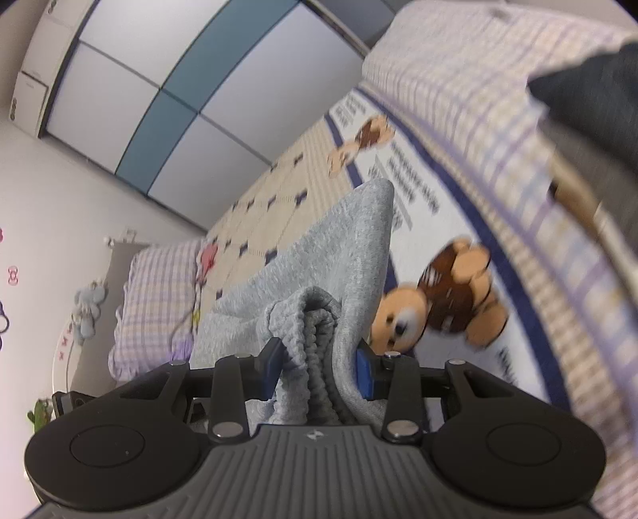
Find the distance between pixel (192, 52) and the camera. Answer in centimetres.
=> 118.6 cm
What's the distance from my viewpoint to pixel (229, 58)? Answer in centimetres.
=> 124.9 cm
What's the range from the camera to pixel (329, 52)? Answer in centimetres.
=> 127.1 cm
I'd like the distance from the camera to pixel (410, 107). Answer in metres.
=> 0.627 m
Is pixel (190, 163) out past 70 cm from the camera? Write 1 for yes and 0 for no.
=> 1
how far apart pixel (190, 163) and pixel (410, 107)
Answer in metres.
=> 1.546 m
